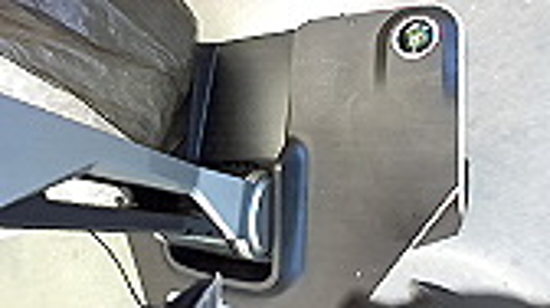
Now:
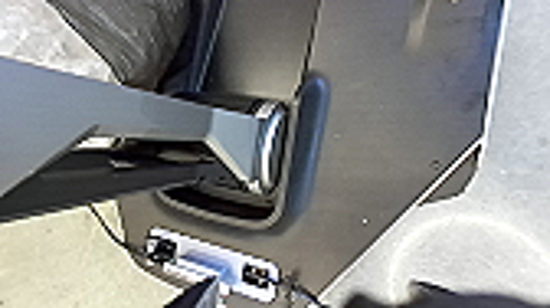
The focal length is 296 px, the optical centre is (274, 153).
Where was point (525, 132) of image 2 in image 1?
[500, 248]
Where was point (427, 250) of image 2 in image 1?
out of view
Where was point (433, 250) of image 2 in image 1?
out of view
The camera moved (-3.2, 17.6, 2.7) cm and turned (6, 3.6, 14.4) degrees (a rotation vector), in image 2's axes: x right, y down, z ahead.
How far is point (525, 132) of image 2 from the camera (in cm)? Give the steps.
Match in image 1: (500, 248)
Lens distortion: small
With the camera's turn undone = (500, 248) rotated by (-6, -3.6, -14.4) degrees = (498, 221)
Disparity in y = 221 - 132 = 89 px
Pixels from centre = 221 - 153 = 68 px
Depth = (focal length · move down - pixels from centre · move ahead) / disparity = (296 · 17.6 - 68 · 2.7) / 89 = (5209.6 - 183.6) / 89 = 5026 / 89 = 56.5 cm
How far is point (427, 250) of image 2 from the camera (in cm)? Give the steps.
Match in image 1: out of view, so can't triangulate
Depth by eye ≈ 62.4 cm
